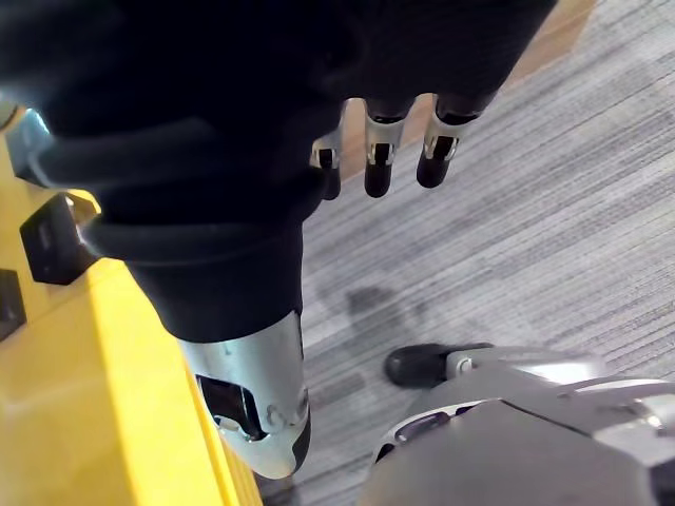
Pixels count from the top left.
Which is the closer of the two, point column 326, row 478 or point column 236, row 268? Going with point column 236, row 268.
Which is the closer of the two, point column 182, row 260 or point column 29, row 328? Going with point column 182, row 260.
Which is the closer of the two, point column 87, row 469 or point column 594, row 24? Going with point column 87, row 469.
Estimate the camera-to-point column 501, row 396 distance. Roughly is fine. Around 183 mm.
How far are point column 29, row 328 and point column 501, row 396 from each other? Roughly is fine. Best guess: 682 mm.
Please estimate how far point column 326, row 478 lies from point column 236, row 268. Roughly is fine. 626 mm
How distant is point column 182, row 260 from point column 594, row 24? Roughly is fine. Best guess: 868 mm.
